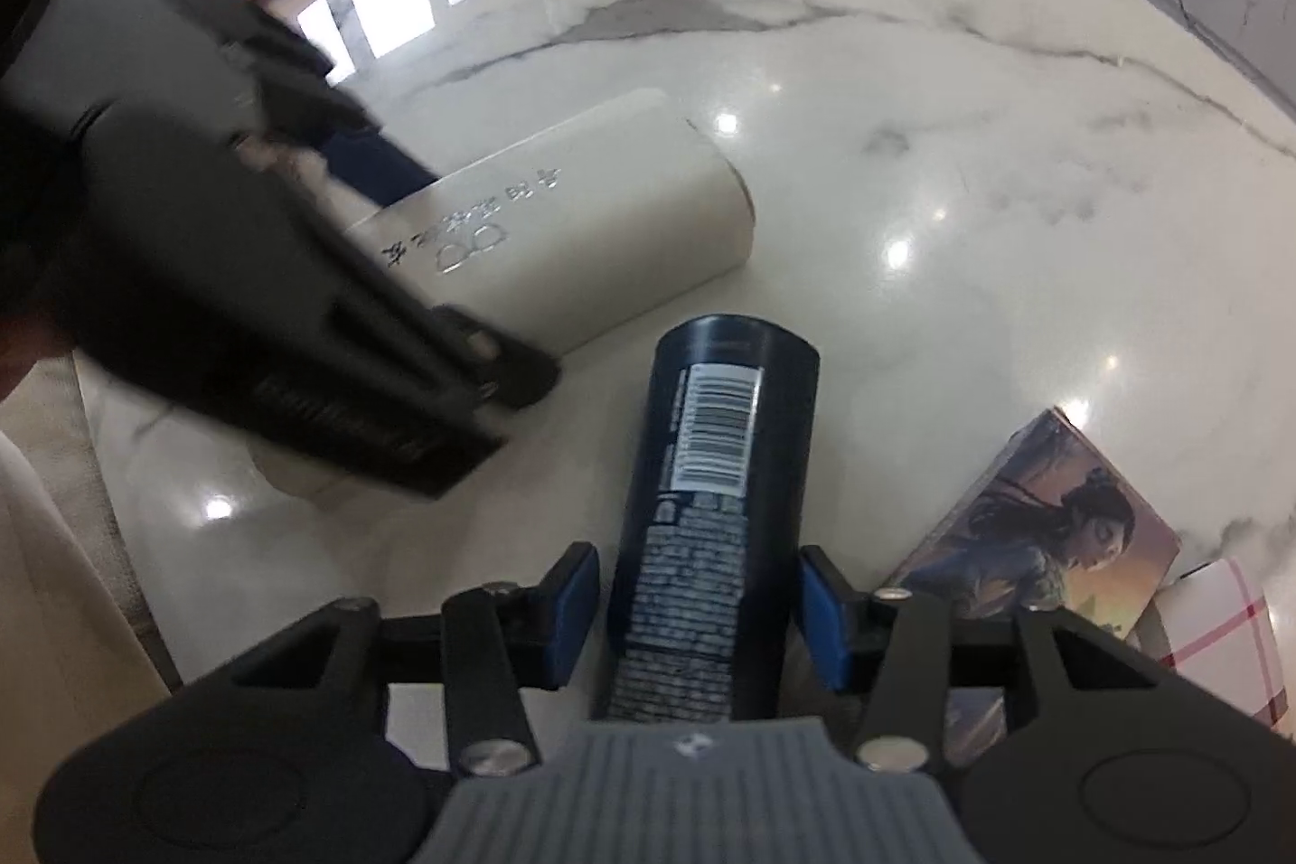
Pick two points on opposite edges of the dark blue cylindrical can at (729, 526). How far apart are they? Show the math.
Actual span ≈ 3.4 cm
Edges: (626, 509), (798, 538)
Span in pixels = sqrt((798 - 626)^2 + (538 - 509)^2) = 174 px
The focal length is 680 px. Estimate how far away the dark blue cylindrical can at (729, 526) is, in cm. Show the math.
Distance = focal length * actual span / span in pixels = 680 * 3.4 / 174 = 13.3 cm
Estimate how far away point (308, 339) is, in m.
0.078
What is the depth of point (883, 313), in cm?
19.9
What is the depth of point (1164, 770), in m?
0.047
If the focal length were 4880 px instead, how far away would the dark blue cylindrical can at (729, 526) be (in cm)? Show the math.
Distance = focal length * actual span / span in pixels = 4880 * 3.4 / 174 = 95.4 cm
